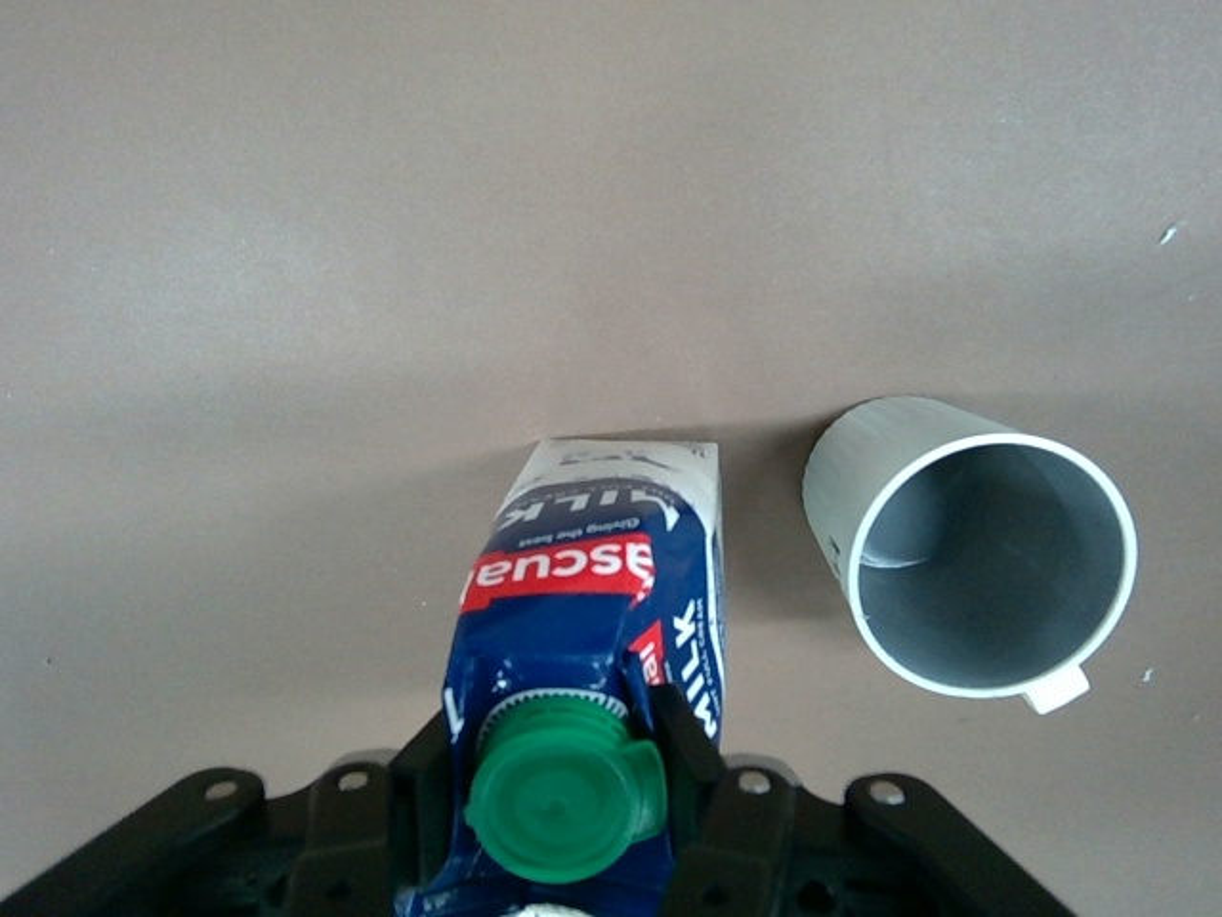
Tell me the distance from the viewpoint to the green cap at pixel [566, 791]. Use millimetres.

It's 125 millimetres away.

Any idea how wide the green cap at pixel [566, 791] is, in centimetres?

Roughly 3.1 centimetres.

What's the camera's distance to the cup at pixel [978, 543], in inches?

Estimated at 11.5 inches.

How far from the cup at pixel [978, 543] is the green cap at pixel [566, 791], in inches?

I get 8.9 inches.

